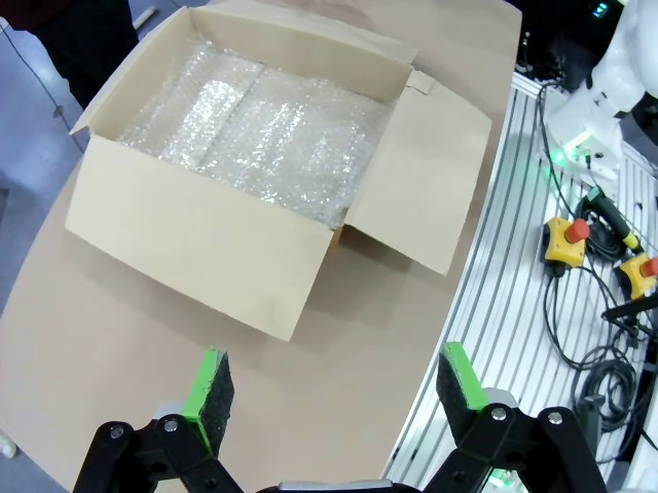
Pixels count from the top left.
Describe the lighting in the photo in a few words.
Bright, with glare on shiny plastic.
Q: distance between the bubble wrap at <258, 135> and the cardboard box at <196, 236> in cm?
19.5 centimeters
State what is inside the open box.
Clear bubble wrap is inside the open box.
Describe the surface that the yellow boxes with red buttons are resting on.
They are resting on a silvery metal surface with long parallel grooves.
What's the camera depth reading for the bubble wrap at <258, 135> in cm?
50.1 centimeters
